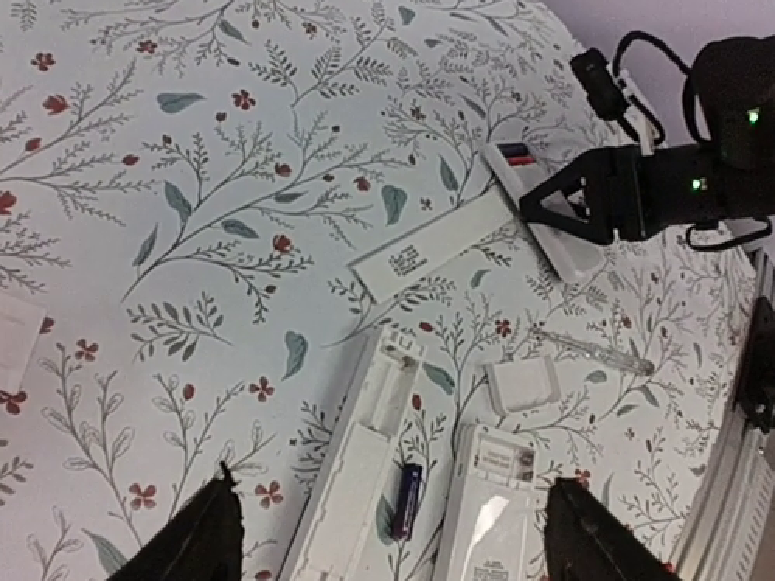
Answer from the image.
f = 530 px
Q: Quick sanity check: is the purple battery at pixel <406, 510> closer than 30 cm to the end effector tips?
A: Yes.
